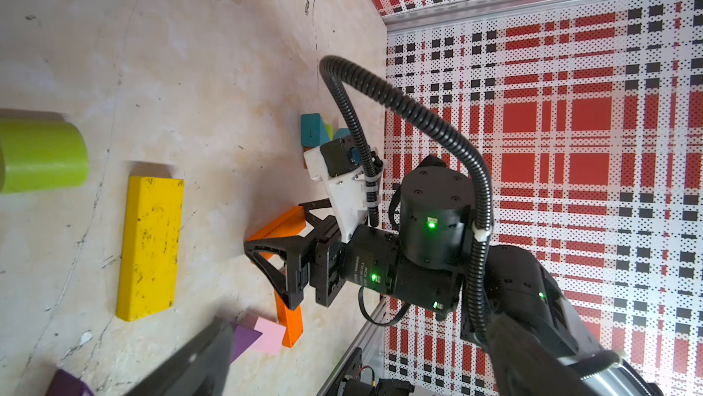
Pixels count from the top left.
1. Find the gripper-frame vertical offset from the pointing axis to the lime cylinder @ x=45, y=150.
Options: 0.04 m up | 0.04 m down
0.04 m up
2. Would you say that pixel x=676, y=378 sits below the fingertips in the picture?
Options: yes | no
yes
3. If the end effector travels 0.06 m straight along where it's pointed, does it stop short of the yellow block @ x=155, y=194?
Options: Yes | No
Yes
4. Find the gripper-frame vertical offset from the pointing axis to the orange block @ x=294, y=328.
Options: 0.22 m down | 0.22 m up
0.22 m down
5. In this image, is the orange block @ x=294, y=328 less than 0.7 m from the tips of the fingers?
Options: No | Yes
Yes
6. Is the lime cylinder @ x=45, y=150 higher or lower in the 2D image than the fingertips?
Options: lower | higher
higher
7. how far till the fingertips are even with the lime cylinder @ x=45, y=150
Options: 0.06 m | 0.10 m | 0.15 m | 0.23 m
0.06 m
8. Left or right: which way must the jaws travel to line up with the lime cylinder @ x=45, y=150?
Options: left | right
left
